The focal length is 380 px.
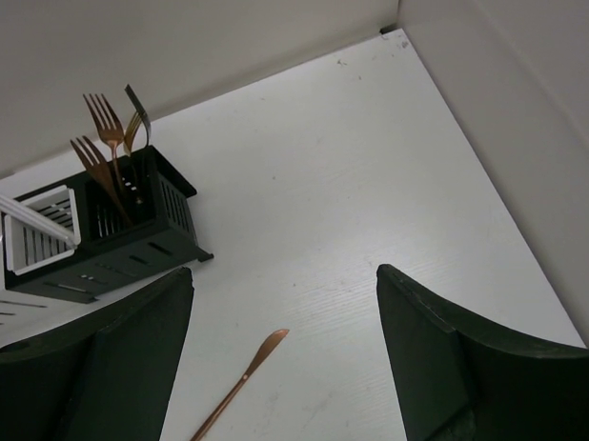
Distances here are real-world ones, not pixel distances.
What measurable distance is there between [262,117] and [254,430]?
0.419 m

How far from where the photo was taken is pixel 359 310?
0.453m

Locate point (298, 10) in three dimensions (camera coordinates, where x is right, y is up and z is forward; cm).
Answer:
(0.6, 29.0, 51.9)

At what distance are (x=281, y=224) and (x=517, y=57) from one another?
0.323 metres

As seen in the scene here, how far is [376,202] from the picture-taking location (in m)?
0.495

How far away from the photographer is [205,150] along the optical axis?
1.844ft

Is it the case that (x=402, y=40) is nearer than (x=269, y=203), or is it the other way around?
(x=269, y=203)

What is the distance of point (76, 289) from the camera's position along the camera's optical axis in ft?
1.465

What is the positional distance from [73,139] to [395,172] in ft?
1.617

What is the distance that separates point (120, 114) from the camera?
581 mm

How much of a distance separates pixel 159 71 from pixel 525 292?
0.556 meters

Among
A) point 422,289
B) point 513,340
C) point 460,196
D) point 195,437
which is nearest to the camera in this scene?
point 513,340

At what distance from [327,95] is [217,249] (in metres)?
0.276

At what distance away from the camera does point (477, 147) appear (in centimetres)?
49.6

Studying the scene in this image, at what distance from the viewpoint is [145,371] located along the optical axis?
103 millimetres

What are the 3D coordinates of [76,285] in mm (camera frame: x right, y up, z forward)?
(-254, -76, 437)

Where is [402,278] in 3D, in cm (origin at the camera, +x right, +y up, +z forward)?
(3.6, -1.9, 12.4)

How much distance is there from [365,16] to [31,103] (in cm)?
49.0

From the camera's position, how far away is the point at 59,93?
1.669ft

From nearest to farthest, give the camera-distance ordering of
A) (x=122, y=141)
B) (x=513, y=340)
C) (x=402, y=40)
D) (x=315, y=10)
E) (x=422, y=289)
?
(x=513, y=340) → (x=422, y=289) → (x=122, y=141) → (x=315, y=10) → (x=402, y=40)

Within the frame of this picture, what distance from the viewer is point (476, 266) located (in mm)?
450

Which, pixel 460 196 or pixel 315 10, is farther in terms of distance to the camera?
pixel 315 10
